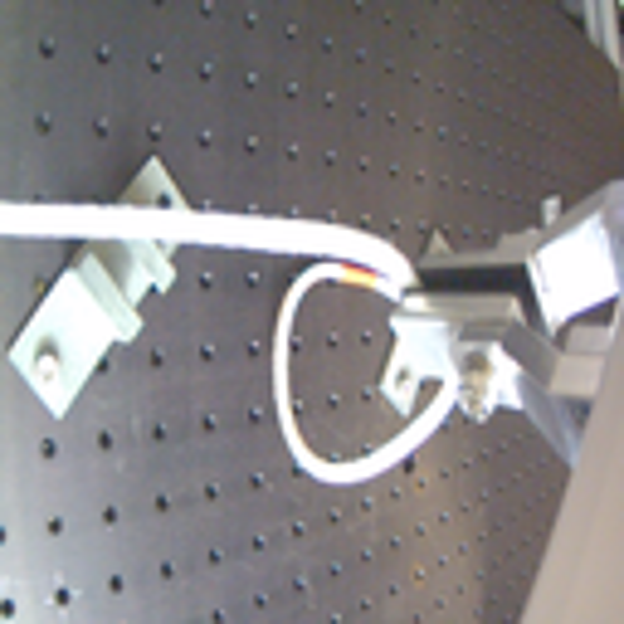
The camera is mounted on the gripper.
From where this photo was taken, how far away is the fixture @ column 95, row 280?
=> Around 17.2 cm.
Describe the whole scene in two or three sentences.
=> A dark surface covered in a regular grid of small holes fills most of the view, with a pale metal bracket on the left. A cable runs in from the left edge to a metal assembly on the right, where a thinner section curves round in a loop. A plain, light-coloured surface fills the lower right corner.
Is pixel column 207, row 465 farther from the camera than pixel column 70, row 514? Yes or no?
=> Yes.
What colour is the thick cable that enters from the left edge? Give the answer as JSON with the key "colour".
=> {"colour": "white"}
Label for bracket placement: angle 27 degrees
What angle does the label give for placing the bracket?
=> The label gives an angle of 27 degrees.
